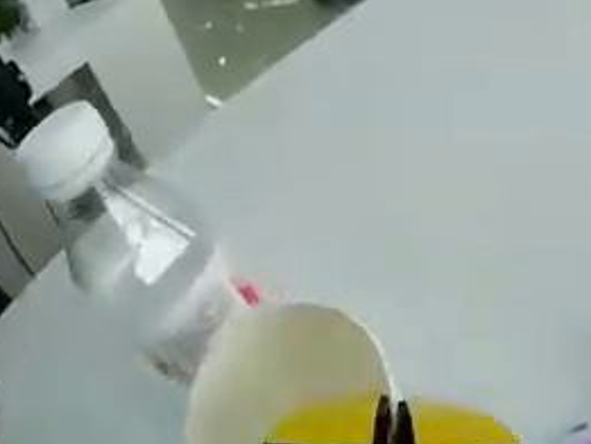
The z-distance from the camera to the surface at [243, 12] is 366.8 centimetres.
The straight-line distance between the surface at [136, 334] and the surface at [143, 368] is 14.5 centimetres.
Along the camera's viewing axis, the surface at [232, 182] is 40.5 centimetres out.
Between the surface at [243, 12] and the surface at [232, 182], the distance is 368.7 centimetres.
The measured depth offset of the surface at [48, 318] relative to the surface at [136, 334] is 20.3 centimetres.
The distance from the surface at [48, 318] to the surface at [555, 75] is 48.0 centimetres.
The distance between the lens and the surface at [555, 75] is 34.8 centimetres.
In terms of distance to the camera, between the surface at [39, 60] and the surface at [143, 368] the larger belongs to the surface at [39, 60].
